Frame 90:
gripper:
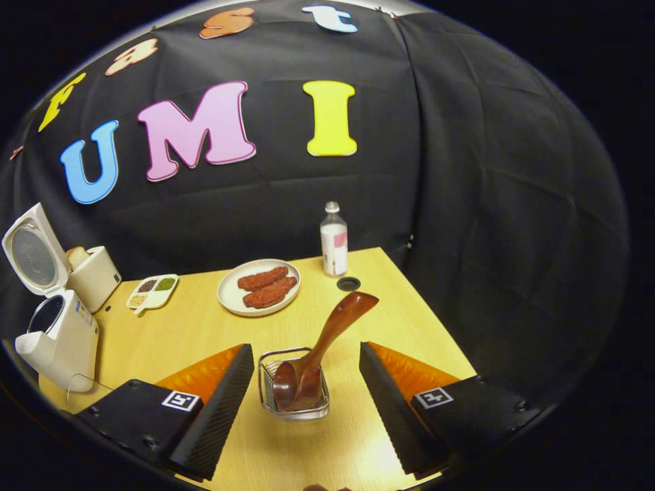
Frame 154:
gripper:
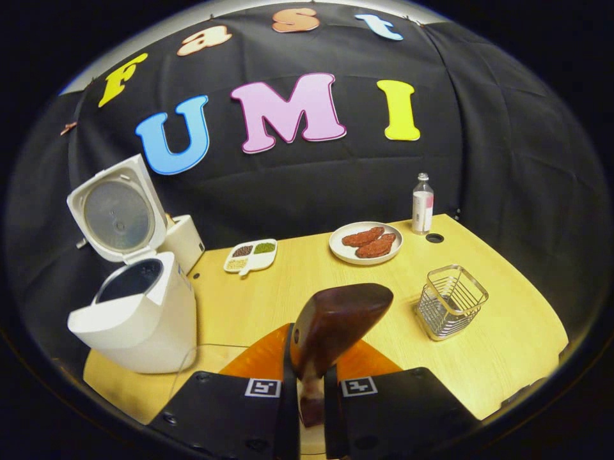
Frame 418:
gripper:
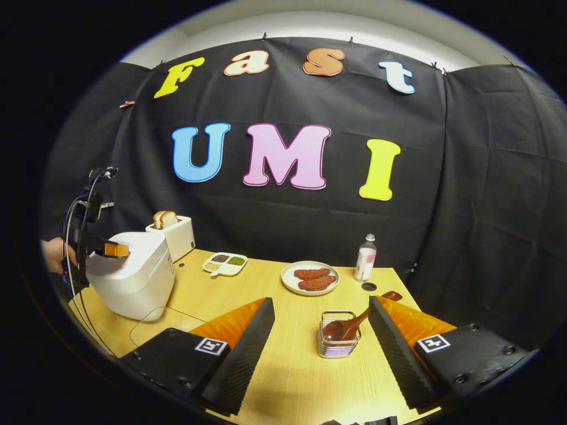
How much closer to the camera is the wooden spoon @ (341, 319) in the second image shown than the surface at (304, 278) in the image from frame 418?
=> 558 millimetres
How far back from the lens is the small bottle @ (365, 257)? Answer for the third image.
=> 593 millimetres
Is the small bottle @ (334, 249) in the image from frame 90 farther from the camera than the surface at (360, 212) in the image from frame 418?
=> no
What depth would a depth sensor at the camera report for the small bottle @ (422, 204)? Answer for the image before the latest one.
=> 526 millimetres
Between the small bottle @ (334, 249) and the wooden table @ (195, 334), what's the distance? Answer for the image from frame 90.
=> 383 millimetres
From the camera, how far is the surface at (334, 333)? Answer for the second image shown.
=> 66 millimetres
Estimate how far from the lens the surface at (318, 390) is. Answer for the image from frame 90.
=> 190 millimetres
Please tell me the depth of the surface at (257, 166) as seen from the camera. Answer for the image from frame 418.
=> 804 millimetres
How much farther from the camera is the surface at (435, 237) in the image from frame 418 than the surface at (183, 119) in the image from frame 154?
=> 216 millimetres
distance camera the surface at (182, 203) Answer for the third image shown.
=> 865 millimetres
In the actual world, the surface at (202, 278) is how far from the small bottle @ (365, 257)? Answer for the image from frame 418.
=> 595 millimetres
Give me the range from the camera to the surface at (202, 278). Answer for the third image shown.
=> 612 millimetres
